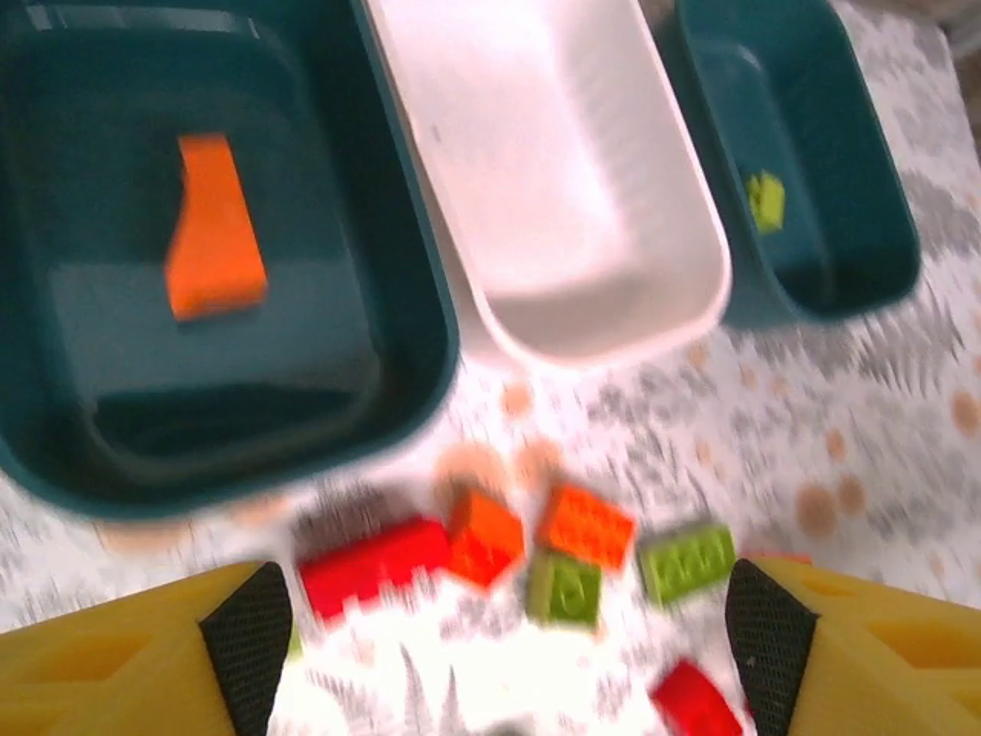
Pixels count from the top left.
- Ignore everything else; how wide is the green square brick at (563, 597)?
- 3.6 centimeters
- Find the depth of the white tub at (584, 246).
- 36.8 centimeters
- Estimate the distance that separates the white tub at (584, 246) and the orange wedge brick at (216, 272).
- 21.3 centimeters
